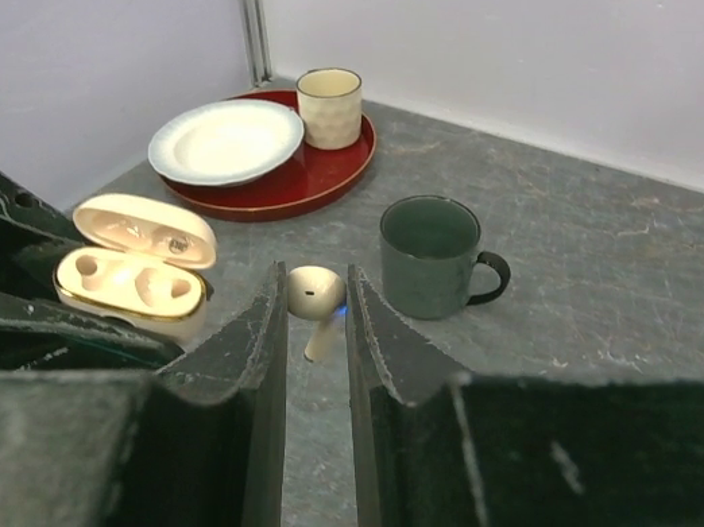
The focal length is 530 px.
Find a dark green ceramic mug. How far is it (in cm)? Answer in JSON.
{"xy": [429, 231], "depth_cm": 52.8}
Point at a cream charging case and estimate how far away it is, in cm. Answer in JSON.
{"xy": [135, 278], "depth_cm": 18.5}
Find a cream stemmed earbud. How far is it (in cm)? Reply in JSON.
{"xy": [316, 287], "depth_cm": 14.3}
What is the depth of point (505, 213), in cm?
62.1
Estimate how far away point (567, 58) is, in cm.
67.4
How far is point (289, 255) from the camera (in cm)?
58.5
